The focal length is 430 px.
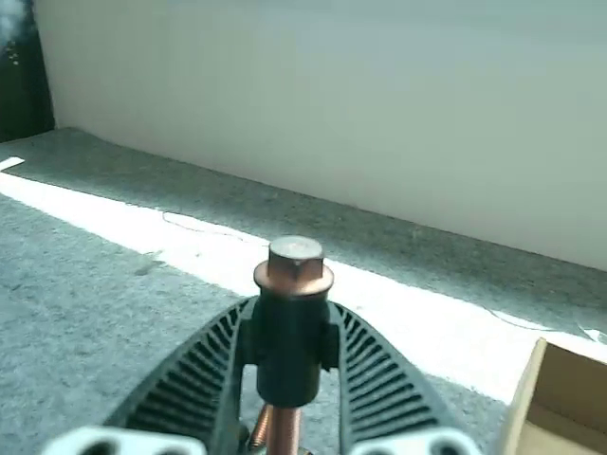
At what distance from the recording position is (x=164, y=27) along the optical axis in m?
0.536

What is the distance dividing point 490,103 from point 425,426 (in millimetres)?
391

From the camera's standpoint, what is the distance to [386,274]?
396mm

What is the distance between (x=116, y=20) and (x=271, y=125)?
25.9 centimetres

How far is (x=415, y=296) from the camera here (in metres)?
0.370

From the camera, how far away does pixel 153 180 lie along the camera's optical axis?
1.801ft

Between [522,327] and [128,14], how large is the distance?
0.578 metres

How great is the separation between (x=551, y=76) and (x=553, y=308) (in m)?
0.202

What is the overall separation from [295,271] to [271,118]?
0.439 metres

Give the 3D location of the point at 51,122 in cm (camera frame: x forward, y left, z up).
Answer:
(70.4, 43.1, 17.3)

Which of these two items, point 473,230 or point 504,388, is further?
point 473,230

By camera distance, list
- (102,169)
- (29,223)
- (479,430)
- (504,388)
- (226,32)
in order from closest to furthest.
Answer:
1. (479,430)
2. (504,388)
3. (29,223)
4. (226,32)
5. (102,169)

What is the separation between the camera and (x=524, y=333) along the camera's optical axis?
33.6 cm

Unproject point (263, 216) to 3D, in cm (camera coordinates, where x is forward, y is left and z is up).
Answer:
(48.2, 5.8, 1.3)

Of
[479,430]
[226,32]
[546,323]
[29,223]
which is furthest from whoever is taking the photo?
[226,32]

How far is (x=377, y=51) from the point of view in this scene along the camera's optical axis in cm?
43.4

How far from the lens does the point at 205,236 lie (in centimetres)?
43.5

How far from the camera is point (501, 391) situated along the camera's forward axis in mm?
284

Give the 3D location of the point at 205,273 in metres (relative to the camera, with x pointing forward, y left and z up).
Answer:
(0.379, 0.097, -0.040)

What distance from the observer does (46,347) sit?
292 mm

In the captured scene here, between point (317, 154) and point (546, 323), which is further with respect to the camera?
point (317, 154)

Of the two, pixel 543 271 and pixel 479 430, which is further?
pixel 543 271

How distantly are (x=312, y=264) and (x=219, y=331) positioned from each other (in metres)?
0.029
